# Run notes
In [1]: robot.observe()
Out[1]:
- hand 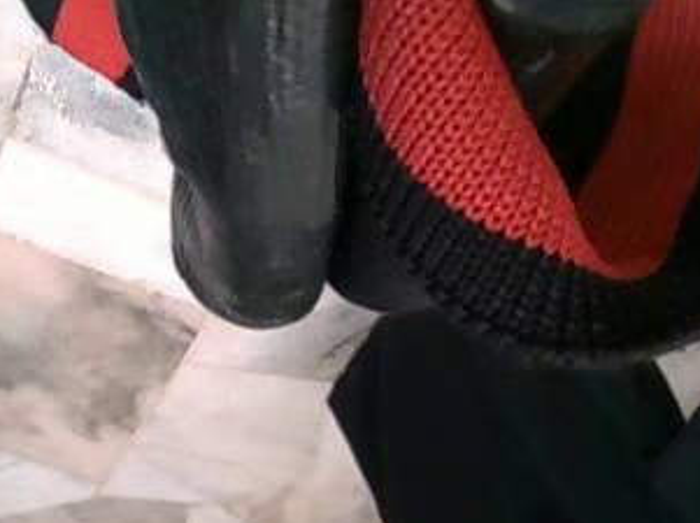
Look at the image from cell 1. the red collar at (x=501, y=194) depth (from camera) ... 2.4 inches.
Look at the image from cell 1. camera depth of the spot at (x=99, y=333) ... 44.5 inches.
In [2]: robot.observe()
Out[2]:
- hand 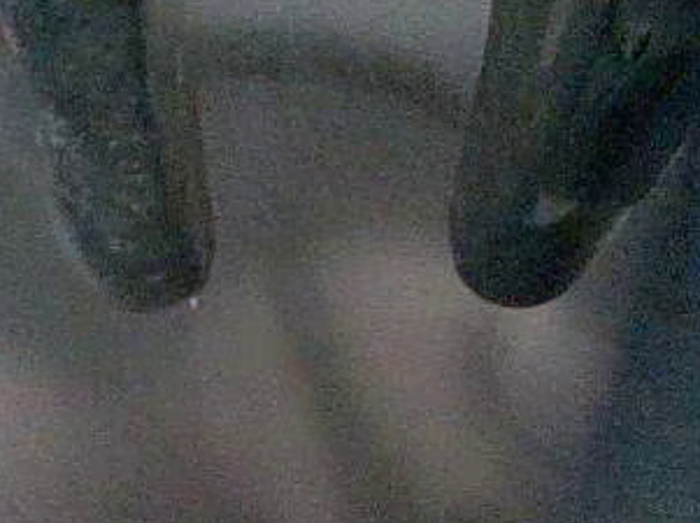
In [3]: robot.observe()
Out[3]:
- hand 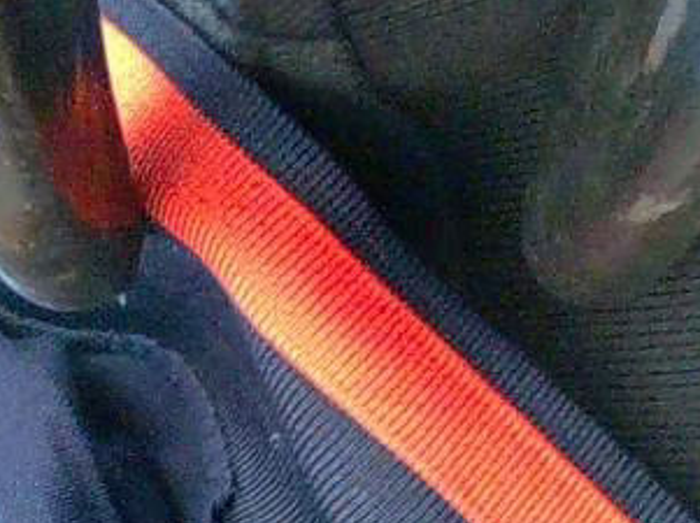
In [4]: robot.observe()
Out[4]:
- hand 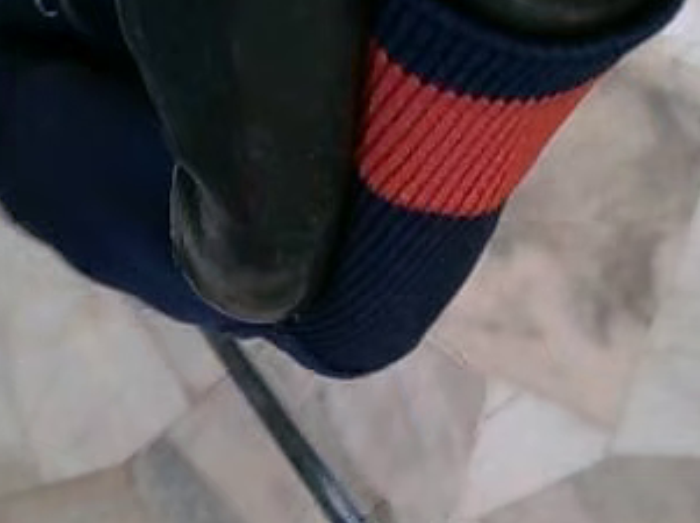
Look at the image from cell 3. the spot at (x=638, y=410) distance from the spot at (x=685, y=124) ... 1.7 inches.
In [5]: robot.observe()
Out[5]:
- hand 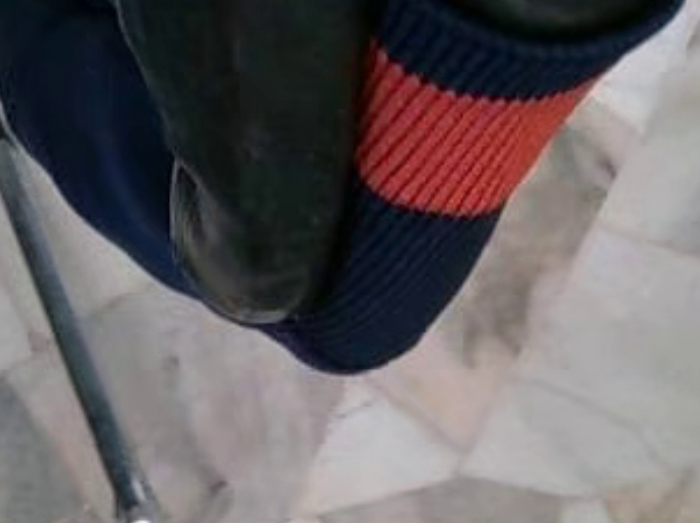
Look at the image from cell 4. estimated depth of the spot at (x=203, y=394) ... 33.4 inches.
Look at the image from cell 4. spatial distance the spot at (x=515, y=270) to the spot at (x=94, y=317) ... 15.6 inches.
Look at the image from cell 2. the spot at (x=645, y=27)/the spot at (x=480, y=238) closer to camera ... The spot at (x=645, y=27).
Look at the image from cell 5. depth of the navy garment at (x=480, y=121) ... 2.5 inches.
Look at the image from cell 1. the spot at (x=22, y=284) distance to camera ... 41.0 inches.
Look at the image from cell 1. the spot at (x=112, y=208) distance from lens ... 39.5 inches.
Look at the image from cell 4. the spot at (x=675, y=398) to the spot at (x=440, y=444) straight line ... 11.1 inches.
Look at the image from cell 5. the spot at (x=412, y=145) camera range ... 2.6 inches.
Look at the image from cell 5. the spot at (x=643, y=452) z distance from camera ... 43.0 inches.
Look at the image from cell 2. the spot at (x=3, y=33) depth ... 2.4 inches.
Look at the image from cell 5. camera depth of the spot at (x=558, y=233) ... 36.7 inches.
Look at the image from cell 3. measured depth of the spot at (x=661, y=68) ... 2.7 inches.
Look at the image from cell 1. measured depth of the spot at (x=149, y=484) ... 54.9 inches.
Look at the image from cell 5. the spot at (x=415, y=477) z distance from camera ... 39.8 inches.
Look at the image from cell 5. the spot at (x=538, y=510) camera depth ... 42.7 inches.
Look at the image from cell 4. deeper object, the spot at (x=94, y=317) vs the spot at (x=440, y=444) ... The spot at (x=440, y=444).
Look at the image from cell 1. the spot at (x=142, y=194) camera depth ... 39.5 inches.
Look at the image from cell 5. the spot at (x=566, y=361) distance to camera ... 39.4 inches.
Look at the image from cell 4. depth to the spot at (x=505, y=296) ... 36.0 inches.
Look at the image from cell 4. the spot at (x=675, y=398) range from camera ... 40.8 inches.
